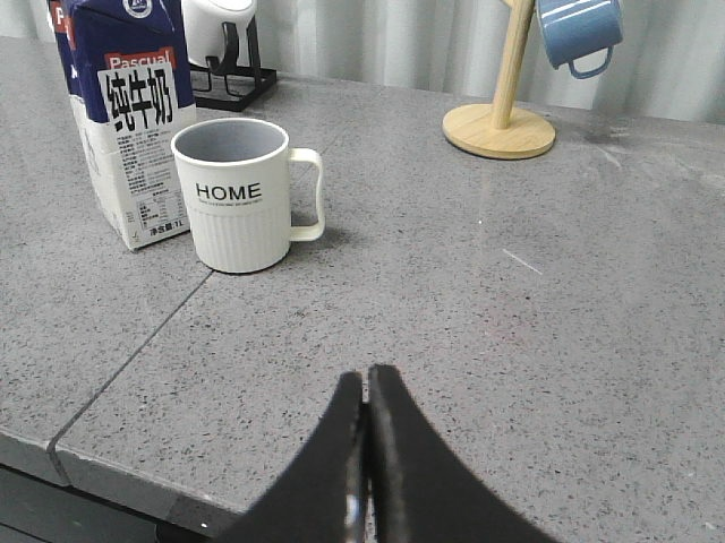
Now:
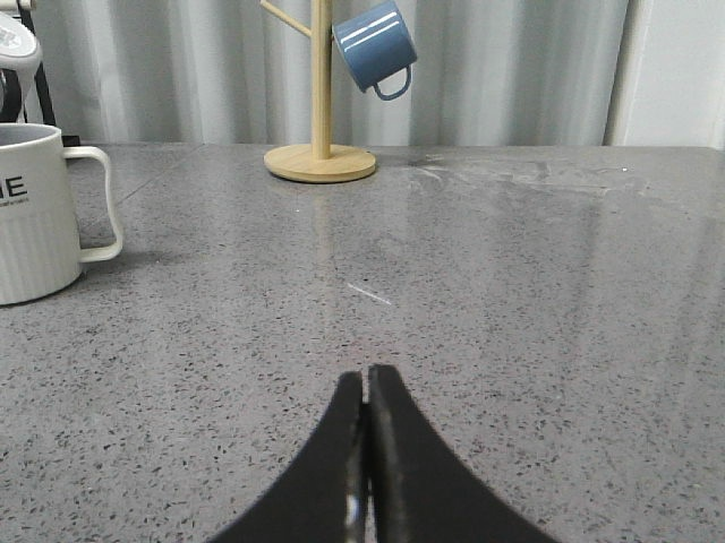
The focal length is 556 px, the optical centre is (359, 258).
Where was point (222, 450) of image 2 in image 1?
hidden
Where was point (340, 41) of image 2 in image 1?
[541, 15]
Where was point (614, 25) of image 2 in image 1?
out of view
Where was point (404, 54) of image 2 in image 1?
[610, 38]
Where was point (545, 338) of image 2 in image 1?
[691, 404]
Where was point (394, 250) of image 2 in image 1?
[559, 264]
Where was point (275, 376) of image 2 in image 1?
[442, 392]
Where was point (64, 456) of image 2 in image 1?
[288, 433]
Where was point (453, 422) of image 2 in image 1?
[588, 477]
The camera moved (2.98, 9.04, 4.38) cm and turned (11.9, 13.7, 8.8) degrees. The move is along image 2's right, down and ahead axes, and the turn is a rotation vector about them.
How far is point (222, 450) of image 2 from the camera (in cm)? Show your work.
Same point in image 1: hidden, so can't triangulate
Depth by eye ≈ 23.1 cm
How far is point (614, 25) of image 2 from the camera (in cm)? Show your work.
Same point in image 1: out of view, so can't triangulate
Depth by eye ≈ 72.1 cm
